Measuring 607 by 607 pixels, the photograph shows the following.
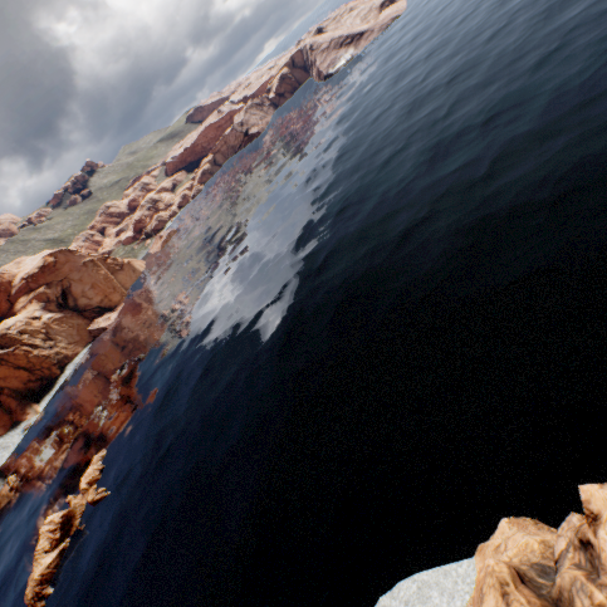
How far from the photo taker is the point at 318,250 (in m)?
52.3

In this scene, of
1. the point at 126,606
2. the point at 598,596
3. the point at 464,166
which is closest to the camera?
the point at 598,596

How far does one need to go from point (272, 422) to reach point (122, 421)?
29.8 m

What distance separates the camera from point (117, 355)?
75002mm

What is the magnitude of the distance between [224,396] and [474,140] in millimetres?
40085

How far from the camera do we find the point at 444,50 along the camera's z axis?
7457 cm

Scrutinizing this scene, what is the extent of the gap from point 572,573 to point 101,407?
6646cm

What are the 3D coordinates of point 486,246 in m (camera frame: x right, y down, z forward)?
(15.02, -4.65, 33.95)

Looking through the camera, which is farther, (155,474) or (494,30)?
(494,30)

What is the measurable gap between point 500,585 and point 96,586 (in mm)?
38653

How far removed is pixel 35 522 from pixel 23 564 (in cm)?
590

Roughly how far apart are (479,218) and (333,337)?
16.9 m

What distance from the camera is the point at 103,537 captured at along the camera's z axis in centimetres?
3917

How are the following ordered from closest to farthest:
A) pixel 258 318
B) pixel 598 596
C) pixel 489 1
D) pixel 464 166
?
pixel 598 596 < pixel 464 166 < pixel 258 318 < pixel 489 1

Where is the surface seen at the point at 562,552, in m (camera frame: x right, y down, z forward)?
(7.23, 6.98, 11.50)

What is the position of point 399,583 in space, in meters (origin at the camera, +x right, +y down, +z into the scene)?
(4.93, 14.64, 20.99)

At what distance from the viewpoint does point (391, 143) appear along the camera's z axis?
2400 inches

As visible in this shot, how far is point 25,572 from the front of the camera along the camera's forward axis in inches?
1719

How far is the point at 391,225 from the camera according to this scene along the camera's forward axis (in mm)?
45450

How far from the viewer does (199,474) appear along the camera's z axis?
121 ft

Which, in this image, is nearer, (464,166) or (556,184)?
(556,184)

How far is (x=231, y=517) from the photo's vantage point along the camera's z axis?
3090 cm
